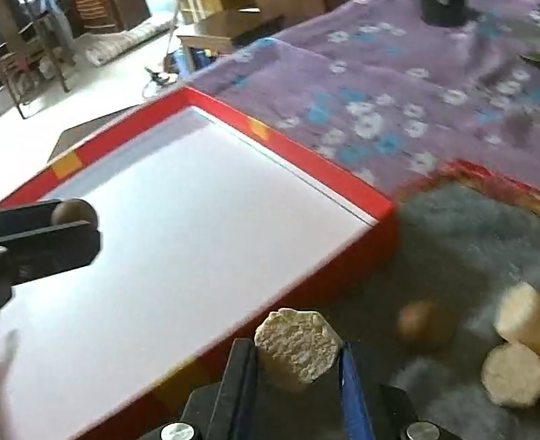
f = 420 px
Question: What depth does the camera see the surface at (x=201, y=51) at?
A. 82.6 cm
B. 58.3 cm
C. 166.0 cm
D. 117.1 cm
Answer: C

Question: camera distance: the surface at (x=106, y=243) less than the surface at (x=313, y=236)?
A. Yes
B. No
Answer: B

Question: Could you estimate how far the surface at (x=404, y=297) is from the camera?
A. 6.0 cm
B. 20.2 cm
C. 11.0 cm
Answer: B

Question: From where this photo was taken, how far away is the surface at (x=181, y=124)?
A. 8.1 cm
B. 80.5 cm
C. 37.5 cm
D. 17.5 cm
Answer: C

